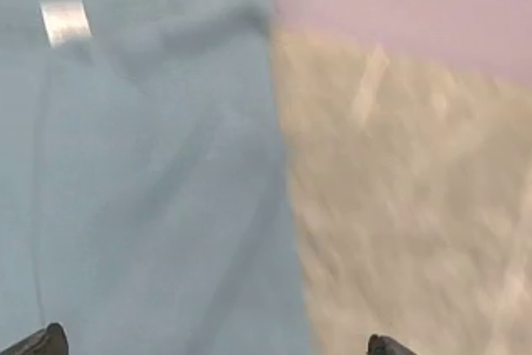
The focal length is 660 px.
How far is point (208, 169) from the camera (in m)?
0.40
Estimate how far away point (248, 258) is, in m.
0.40
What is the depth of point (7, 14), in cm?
37.4
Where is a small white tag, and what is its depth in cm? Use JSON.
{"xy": [66, 17], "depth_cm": 38.4}
